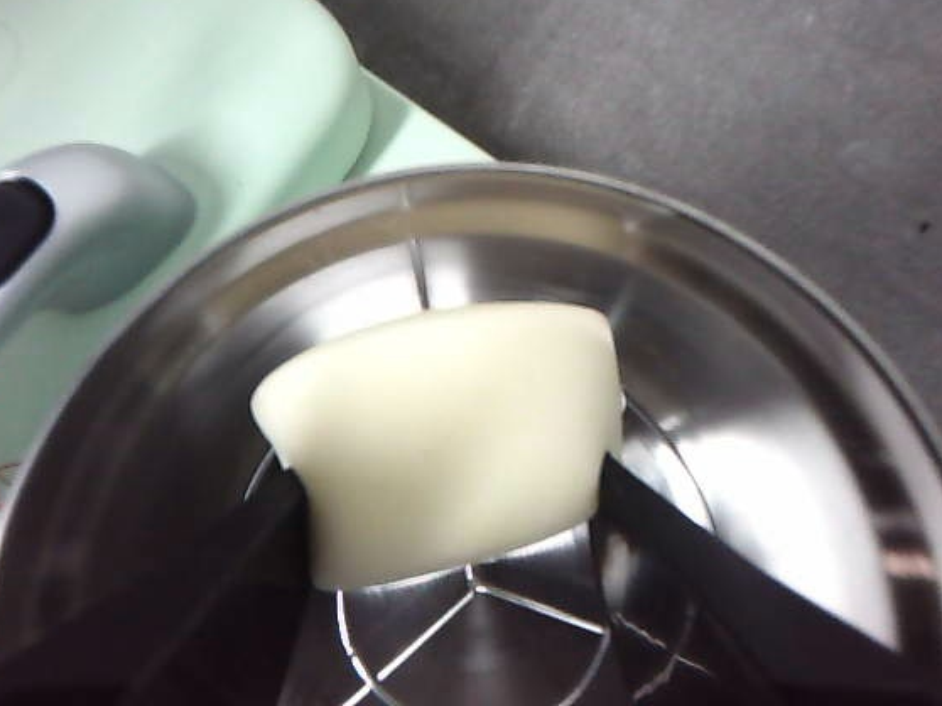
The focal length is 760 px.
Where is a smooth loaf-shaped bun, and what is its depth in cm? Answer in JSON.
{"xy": [438, 428], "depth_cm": 10.8}
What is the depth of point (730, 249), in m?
0.118
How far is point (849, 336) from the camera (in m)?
0.115
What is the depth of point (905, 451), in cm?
11.4
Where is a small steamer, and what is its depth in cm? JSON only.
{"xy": [775, 404], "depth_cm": 12.4}
